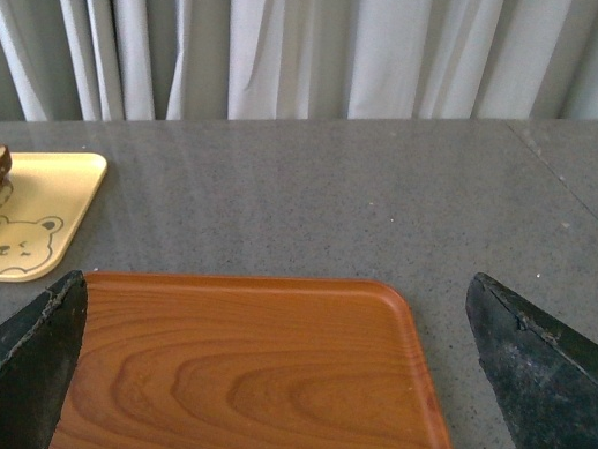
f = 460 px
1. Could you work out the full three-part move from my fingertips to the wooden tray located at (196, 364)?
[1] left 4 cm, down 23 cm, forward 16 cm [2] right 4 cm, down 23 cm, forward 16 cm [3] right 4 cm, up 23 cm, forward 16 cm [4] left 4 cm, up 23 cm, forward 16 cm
1
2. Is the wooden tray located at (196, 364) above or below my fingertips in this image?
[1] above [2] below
2
